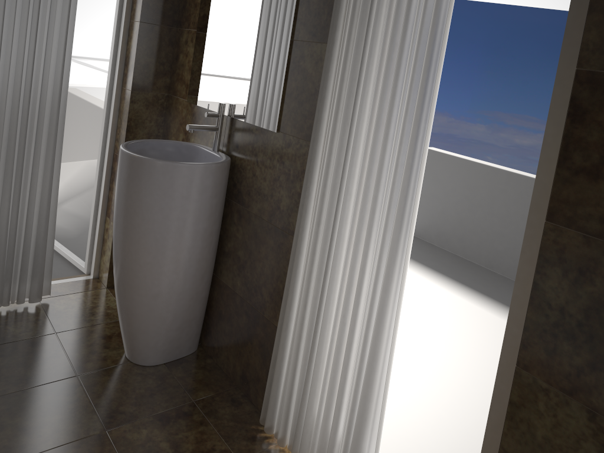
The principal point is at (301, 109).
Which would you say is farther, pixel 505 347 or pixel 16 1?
pixel 16 1

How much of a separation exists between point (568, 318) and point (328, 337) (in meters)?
0.78

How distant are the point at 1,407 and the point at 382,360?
1.35 meters

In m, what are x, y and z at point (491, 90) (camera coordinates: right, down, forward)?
(5.54, -0.55, 14.94)

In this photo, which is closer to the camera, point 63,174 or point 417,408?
point 417,408

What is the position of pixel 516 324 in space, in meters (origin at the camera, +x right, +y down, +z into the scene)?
(0.56, 0.56, 1.32)

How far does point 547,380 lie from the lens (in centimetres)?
115

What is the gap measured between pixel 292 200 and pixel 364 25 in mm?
703

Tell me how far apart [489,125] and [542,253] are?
1467 centimetres

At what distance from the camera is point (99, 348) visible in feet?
7.21

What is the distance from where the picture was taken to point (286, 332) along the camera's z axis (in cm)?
178

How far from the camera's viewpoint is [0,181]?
231 cm

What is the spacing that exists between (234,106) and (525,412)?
1.50m

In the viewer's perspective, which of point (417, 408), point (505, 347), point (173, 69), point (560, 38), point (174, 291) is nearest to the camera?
point (505, 347)

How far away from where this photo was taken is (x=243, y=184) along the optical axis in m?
2.15

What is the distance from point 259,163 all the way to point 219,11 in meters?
0.77

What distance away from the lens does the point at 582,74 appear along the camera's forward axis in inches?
44.8

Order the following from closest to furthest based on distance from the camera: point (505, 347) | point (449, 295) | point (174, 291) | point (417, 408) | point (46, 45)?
point (505, 347)
point (174, 291)
point (417, 408)
point (46, 45)
point (449, 295)

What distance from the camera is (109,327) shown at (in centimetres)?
237

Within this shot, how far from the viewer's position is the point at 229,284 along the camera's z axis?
7.16 ft

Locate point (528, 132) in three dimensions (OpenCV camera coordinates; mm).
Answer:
(6536, 668, 14692)

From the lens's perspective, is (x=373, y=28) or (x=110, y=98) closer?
(x=373, y=28)

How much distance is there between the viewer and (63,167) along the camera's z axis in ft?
10.2
